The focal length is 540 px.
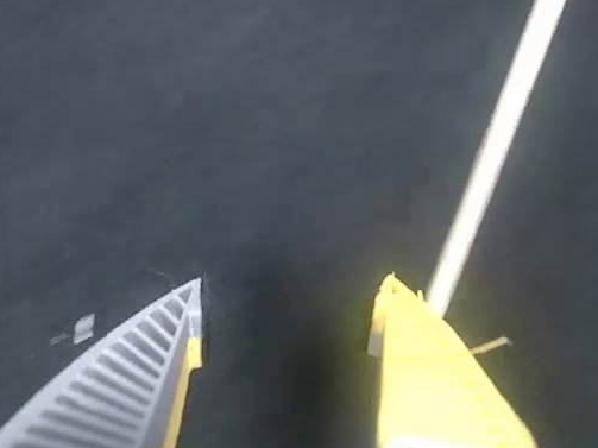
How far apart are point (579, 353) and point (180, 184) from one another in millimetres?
136

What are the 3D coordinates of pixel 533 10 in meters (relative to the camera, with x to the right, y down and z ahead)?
(0.071, -0.065, 0.169)

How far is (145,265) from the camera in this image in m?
0.15

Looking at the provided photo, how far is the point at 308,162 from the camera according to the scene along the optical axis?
0.16 meters

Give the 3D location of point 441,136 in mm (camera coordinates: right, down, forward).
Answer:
(43, -27, 166)

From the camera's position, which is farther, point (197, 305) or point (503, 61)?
point (503, 61)

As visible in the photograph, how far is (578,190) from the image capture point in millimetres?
175

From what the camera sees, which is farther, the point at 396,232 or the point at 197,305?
the point at 396,232

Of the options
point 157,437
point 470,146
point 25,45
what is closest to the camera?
point 157,437

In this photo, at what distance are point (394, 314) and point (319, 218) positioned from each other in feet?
0.16

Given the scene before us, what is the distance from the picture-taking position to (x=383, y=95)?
6.37 inches

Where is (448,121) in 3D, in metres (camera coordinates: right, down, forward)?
(0.045, -0.031, 0.166)

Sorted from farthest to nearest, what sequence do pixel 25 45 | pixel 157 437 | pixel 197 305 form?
pixel 25 45 > pixel 197 305 > pixel 157 437

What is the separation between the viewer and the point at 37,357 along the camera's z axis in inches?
5.81

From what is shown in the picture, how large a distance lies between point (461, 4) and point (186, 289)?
0.386 feet

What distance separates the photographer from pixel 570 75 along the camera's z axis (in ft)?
0.56

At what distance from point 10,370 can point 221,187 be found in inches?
3.05

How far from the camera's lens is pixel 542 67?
171 mm

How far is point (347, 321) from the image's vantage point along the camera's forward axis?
0.16 meters

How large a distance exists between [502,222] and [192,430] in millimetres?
112

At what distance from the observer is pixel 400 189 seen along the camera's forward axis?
0.540 ft

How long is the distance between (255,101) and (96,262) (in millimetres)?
64

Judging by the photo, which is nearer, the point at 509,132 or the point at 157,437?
the point at 157,437
